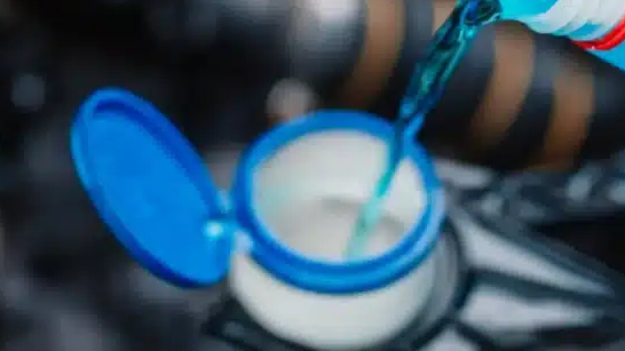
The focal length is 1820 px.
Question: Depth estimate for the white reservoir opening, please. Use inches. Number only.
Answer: 18

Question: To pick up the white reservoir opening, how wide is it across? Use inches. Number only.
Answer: 2

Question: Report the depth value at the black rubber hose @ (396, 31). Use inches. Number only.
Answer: 24

